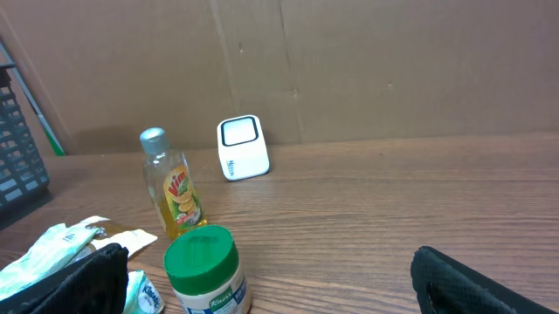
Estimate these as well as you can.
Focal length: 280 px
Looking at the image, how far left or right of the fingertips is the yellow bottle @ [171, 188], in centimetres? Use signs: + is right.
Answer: -13.9
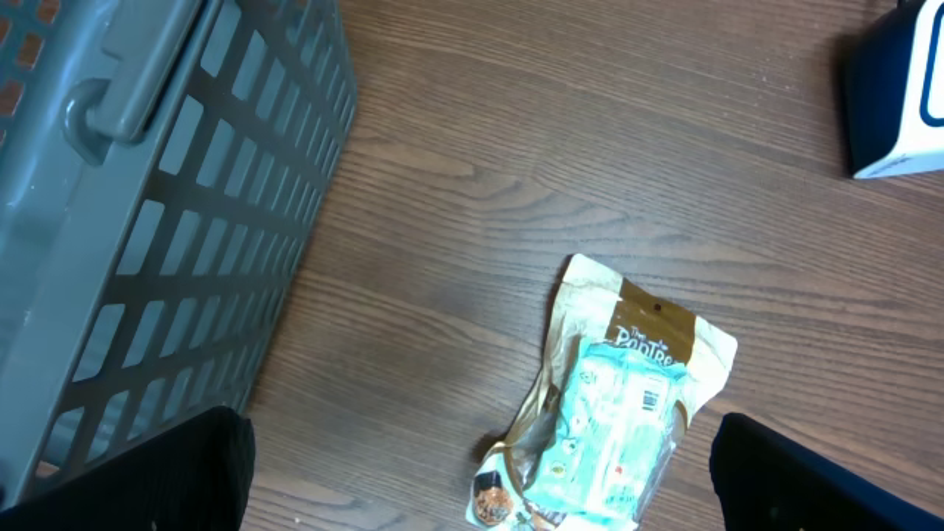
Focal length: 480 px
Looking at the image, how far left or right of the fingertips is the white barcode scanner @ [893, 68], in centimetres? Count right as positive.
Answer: +30.2
